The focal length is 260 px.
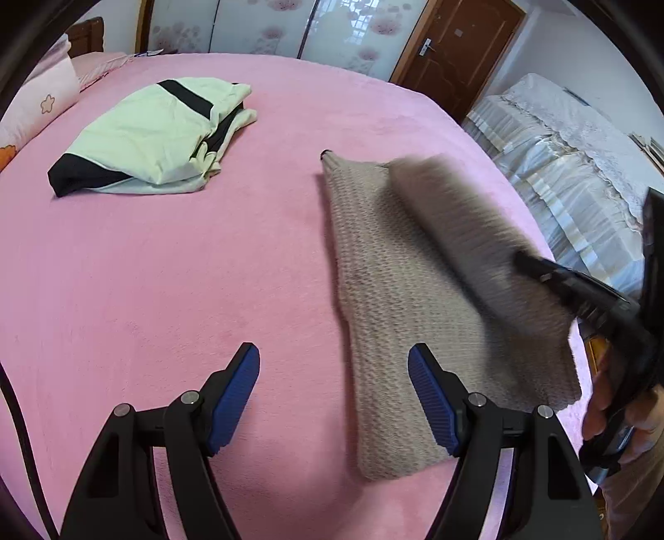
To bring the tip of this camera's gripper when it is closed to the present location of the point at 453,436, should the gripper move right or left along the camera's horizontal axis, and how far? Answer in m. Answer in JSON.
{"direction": "right", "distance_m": 0.038}

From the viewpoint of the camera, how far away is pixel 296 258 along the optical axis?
0.762ft

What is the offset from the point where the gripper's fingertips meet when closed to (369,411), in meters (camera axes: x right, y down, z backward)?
(0.027, 0.057, -0.031)

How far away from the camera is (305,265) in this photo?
9.12 inches

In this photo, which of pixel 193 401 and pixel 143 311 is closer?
pixel 193 401

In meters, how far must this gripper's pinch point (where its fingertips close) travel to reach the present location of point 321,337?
0.069

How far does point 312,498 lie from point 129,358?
0.164m

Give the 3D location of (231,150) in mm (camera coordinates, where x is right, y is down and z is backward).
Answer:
(-144, -188, -314)

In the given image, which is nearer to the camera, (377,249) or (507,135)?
(377,249)

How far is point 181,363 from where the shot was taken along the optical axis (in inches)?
6.00

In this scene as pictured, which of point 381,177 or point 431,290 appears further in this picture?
point 381,177

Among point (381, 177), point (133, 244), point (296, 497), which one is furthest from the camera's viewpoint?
point (381, 177)

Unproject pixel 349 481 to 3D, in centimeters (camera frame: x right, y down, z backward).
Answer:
(1.3, 14.2, -13.9)

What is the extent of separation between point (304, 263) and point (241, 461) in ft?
0.564

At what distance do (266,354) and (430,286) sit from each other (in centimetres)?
15.0

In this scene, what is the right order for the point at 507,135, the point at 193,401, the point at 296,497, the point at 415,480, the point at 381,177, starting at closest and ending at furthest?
the point at 193,401 < the point at 296,497 < the point at 415,480 < the point at 381,177 < the point at 507,135

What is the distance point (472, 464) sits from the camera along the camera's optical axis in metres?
0.046

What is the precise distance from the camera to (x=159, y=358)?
5.83 inches

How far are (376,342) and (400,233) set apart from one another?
0.370ft

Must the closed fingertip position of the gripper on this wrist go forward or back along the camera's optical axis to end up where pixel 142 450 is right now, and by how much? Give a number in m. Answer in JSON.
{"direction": "back", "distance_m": 0.077}

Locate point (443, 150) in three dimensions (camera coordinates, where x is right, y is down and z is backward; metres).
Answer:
(0.295, -0.343, -0.561)

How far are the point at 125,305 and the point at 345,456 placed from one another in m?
0.205

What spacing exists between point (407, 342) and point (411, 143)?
0.501 m

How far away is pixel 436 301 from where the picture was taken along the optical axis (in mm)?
211

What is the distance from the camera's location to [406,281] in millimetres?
214

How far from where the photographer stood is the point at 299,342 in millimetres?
190

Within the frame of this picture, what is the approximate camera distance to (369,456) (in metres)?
0.145
